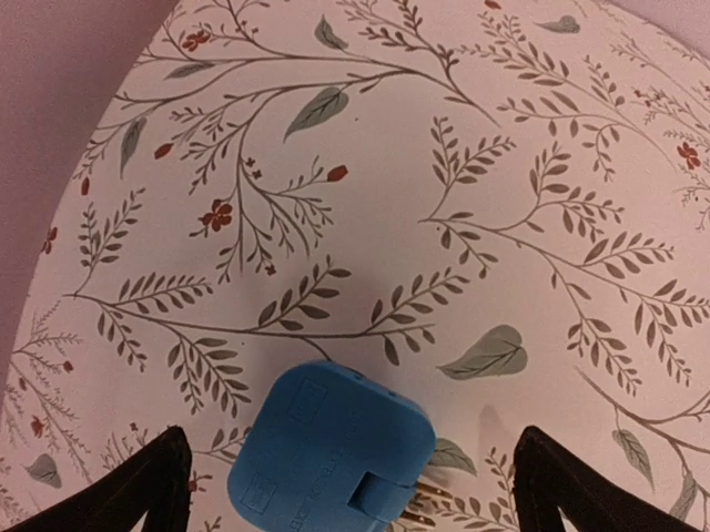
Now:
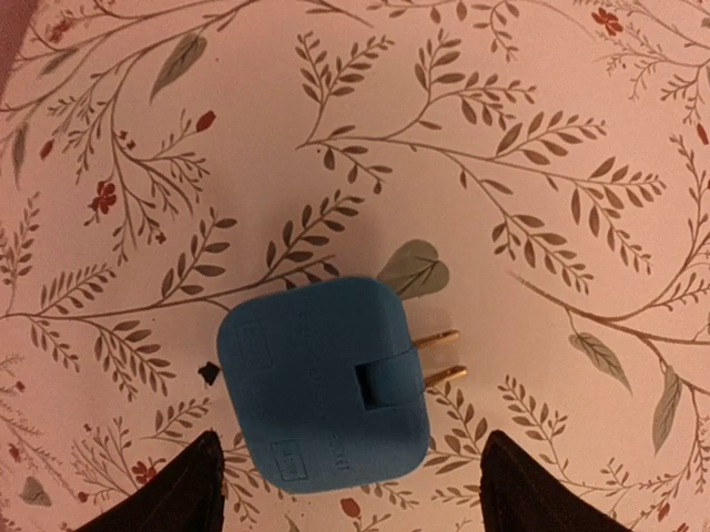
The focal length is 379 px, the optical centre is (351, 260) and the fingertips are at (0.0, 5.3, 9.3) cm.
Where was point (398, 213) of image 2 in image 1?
[496, 298]
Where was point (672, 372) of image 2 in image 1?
[691, 478]
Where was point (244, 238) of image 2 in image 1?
[354, 291]
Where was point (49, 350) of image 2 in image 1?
[115, 342]
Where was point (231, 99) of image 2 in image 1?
[364, 160]
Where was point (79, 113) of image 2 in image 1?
[206, 127]
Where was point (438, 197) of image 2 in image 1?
[531, 292]
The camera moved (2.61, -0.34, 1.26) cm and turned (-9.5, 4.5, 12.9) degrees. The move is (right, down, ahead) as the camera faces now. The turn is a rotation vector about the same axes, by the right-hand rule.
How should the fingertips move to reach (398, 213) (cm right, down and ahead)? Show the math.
In image 1: (496, 298)
Lens distortion: too large to triangulate
Estimated depth ≈ 11.9 cm
Right of the camera = (x − centre x) × depth ÷ focal length = (398 − 351) × 11.9 ÷ 379 = 1.5 cm
Down from the camera = (y − centre y) × depth ÷ focal length = (213 − 260) × 11.9 ÷ 379 = -1.5 cm
From the fingertips = (right, down, depth) − fingertips = (1.5, -1.5, 11.9) − (0.0, 5.3, 9.3) = (1.5, -6.8, 2.6) cm
Between the fingers? no
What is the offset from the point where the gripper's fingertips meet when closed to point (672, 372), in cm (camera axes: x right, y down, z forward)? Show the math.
In image 1: (691, 478)
Lens distortion: too large to triangulate
Estimated depth ≈ 11.2 cm
Right of the camera ≈ 13.2 cm
Down from the camera ≈ 4.6 cm
From the fingertips = (right, down, depth) − fingertips = (13.2, 4.6, 11.2) − (0.0, 5.3, 9.3) = (13.2, -0.7, 1.9) cm
Between the fingers? no
